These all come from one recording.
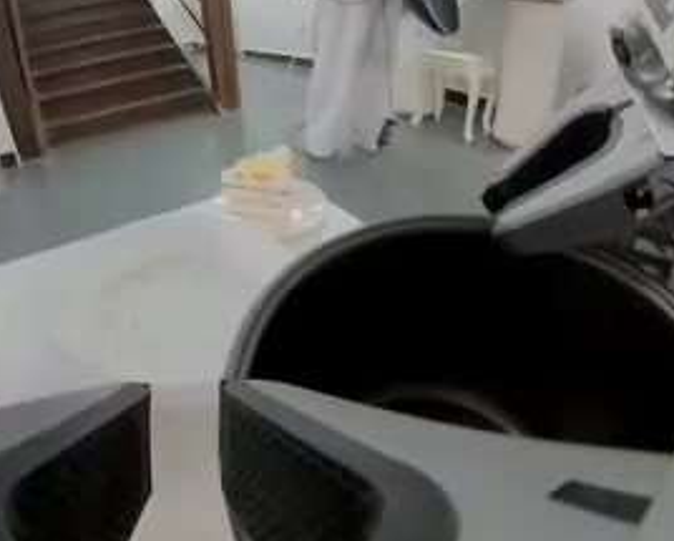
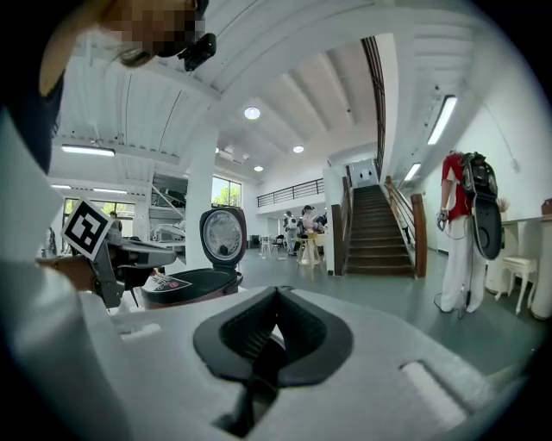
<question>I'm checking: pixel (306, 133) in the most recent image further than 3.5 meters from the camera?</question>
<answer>yep</answer>
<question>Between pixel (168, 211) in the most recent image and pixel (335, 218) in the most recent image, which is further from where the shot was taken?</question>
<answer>pixel (335, 218) in the most recent image</answer>
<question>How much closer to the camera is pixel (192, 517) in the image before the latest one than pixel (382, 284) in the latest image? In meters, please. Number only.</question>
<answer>1.24</answer>
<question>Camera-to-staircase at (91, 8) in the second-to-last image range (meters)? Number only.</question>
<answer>2.20</answer>
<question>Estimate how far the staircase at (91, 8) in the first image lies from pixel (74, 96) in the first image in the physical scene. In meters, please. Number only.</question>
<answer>1.12</answer>
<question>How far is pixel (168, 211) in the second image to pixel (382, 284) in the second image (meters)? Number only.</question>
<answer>3.08</answer>
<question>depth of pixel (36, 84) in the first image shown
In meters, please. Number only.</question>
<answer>1.80</answer>
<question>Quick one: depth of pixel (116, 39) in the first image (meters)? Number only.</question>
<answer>2.19</answer>
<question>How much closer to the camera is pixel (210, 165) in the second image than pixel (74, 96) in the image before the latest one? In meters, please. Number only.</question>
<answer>0.44</answer>
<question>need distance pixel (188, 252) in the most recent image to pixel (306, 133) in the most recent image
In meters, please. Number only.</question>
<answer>7.38</answer>
